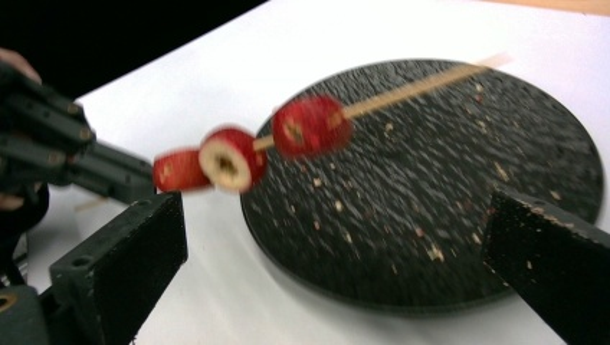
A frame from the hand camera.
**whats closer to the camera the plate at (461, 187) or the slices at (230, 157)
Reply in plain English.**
Going with the slices.

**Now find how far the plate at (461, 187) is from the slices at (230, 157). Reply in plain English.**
Approximately 13.4 cm.

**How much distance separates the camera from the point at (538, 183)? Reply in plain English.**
It's 16.7 cm away.

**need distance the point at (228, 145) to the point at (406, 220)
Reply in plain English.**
Estimated: 10.8 cm.

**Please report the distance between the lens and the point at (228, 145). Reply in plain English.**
Roughly 13.3 cm from the viewpoint.

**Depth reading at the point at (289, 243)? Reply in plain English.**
Somewhere near 17.7 cm.

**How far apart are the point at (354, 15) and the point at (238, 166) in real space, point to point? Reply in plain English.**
About 34.9 cm, straight-line.

